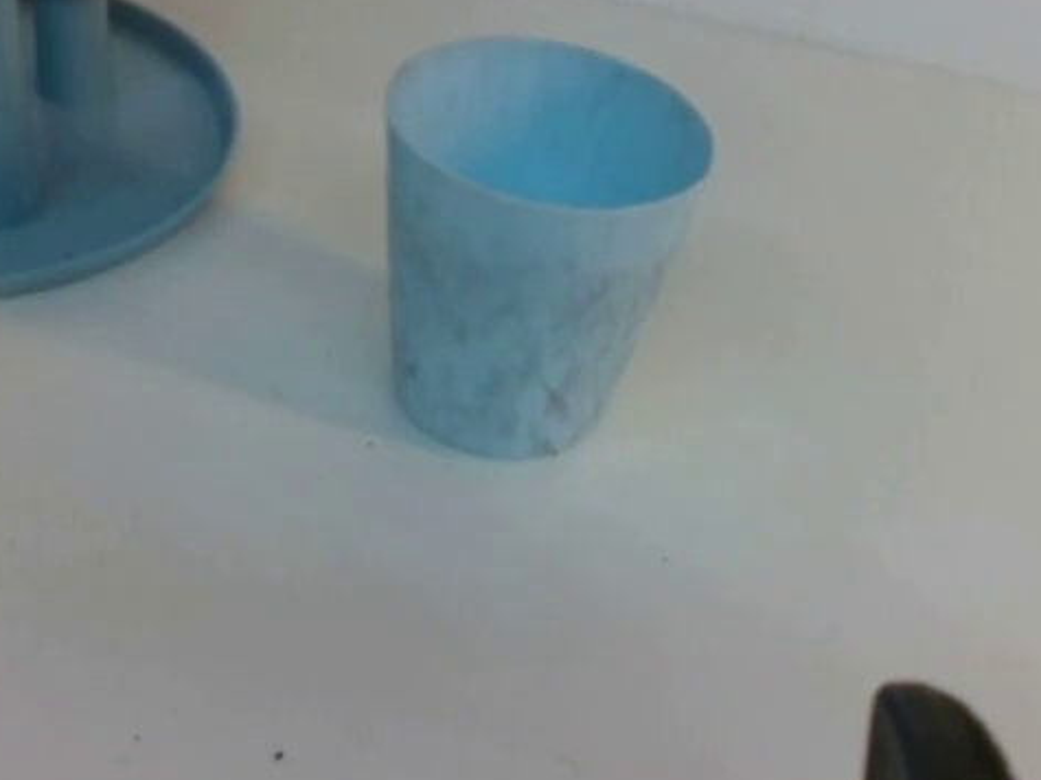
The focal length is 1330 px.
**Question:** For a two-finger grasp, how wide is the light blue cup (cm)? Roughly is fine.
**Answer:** 7 centimetres

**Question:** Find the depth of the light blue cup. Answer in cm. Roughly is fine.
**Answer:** 36 centimetres

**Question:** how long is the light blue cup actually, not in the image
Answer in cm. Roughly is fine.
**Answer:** 11 centimetres

